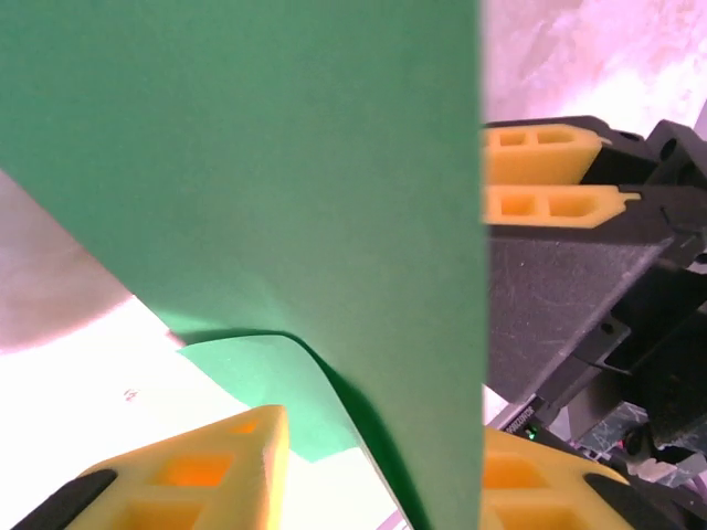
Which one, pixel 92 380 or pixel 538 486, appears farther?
pixel 92 380

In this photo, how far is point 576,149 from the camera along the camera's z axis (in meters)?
0.103

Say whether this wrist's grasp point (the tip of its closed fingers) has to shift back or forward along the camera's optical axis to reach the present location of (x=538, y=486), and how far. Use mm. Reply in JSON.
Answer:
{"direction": "back", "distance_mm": 28}

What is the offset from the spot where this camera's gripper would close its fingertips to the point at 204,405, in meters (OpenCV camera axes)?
(-0.044, 0.008, 0.040)

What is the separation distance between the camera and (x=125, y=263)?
0.316 ft

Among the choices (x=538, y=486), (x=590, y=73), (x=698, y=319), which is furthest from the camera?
(x=590, y=73)

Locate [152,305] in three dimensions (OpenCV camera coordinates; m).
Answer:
(-0.048, 0.009, 0.107)

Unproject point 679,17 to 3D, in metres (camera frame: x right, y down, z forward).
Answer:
(0.199, -0.150, 0.257)

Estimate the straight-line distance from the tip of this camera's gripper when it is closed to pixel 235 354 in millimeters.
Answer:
38

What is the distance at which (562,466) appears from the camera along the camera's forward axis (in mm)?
66

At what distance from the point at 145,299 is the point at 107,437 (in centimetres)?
4.2

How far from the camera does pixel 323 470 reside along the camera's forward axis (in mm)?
198

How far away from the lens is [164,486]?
6.1cm

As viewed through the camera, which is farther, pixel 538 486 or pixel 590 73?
pixel 590 73

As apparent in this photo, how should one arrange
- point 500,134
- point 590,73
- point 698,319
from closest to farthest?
point 698,319 → point 500,134 → point 590,73

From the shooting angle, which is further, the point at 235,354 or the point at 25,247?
the point at 235,354

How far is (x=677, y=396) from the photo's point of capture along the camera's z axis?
86mm

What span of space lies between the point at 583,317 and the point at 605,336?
0.012 m

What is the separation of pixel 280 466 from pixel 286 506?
12.3cm

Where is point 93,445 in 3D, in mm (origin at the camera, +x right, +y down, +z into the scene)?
(-67, 47, 113)

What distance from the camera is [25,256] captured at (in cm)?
8.5

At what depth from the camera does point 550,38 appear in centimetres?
17.5

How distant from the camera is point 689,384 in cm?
8.4

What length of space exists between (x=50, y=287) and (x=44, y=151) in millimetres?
29

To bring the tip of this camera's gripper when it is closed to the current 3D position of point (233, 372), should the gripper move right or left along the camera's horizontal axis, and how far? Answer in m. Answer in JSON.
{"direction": "left", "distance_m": 0.033}

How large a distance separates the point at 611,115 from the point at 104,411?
0.286m

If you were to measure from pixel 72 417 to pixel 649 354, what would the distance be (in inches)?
5.36
